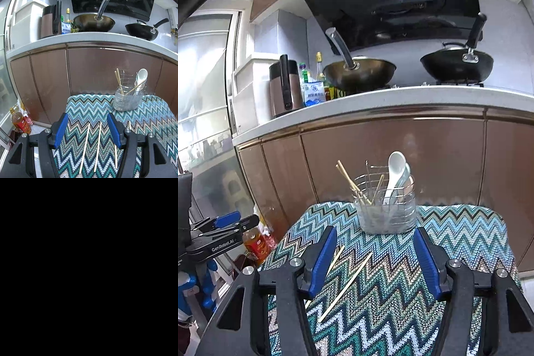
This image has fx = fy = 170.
**Question:** Guess how far the holder @ (385, 214) is from the lens. Measure in centimetres. A rough figure will do. Leave out the unit.
**Answer:** 37

**Question:** Point (236, 186) — depth (centimetres)? A rough figure will do. Leave out the unit.
**Answer:** 112

**Question:** Tell me the distance from the viewpoint to point (485, 94). Measure in centimetres. A rough figure will do. Leave out the unit.
**Answer:** 27

**Question:** Depth reading at point (455, 256) (centimetres)? A rough figure will do. Leave out the unit.
**Answer:** 28

**Question:** For this image, determine the depth of point (389, 286). Measure in centimetres. A rough figure will do. Leave out the unit.
**Answer:** 26

**Question:** Depth of point (416, 188) from the viewer (centimetres)? A rough figure will do. Leave out the unit.
**Answer:** 47

